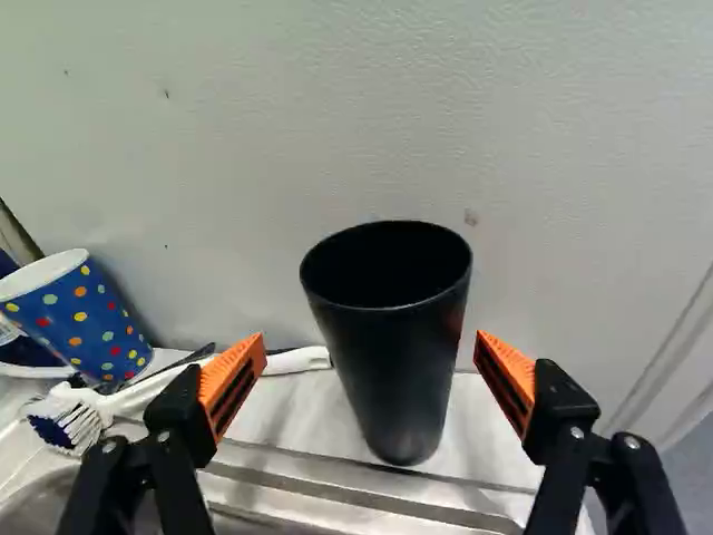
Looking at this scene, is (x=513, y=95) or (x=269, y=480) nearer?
(x=513, y=95)

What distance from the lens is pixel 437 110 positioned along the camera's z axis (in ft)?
0.50

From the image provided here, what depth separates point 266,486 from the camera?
20.8 centimetres

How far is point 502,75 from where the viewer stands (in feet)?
0.45

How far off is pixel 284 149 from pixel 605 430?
0.41 metres

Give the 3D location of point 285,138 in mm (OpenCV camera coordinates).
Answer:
(-54, -93, 178)

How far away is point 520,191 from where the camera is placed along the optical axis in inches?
6.57

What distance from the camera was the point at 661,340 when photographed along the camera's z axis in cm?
20.4

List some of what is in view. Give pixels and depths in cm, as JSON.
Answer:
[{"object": "upright black cup", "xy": [391, 346], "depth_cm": 11.9}, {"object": "tilted blue dotted cup", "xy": [85, 324], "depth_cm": 26.1}, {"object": "white-handled brush", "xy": [134, 394], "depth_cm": 26.3}, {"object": "wall", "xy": [391, 122], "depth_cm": 16.0}]

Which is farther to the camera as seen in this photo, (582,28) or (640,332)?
(640,332)

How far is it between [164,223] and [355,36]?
221 mm

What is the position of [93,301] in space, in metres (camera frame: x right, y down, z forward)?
(-0.278, 0.024, 0.265)

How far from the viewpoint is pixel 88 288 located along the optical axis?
260 millimetres

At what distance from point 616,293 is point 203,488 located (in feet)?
1.16

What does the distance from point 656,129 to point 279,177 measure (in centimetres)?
22.7

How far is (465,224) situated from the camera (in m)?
0.18

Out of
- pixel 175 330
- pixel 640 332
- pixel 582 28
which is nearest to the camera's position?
pixel 582 28

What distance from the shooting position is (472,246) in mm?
193
